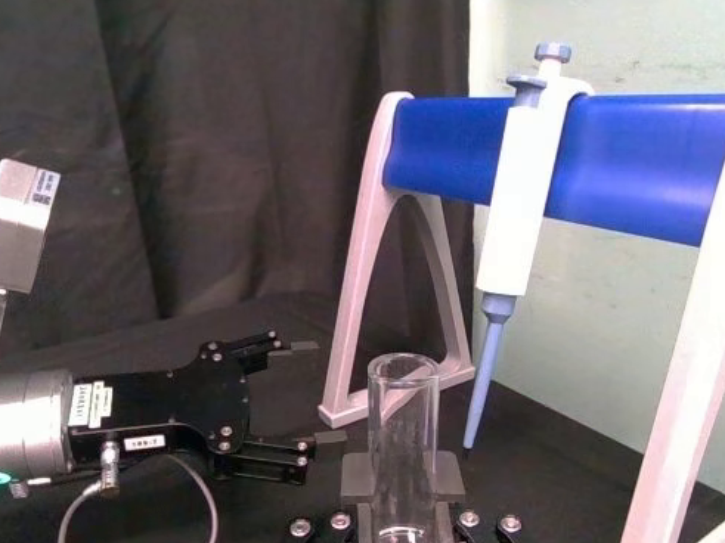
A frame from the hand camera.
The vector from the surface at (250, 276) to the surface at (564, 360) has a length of 0.475 meters.
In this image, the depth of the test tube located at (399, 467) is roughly 0.141 meters.
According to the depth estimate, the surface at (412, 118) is 0.442 meters from the camera.
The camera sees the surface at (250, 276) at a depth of 0.814 meters.
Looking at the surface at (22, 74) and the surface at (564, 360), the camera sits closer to the surface at (22, 74).
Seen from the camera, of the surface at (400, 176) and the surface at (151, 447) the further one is the surface at (400, 176).
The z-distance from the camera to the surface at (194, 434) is 0.318 meters.
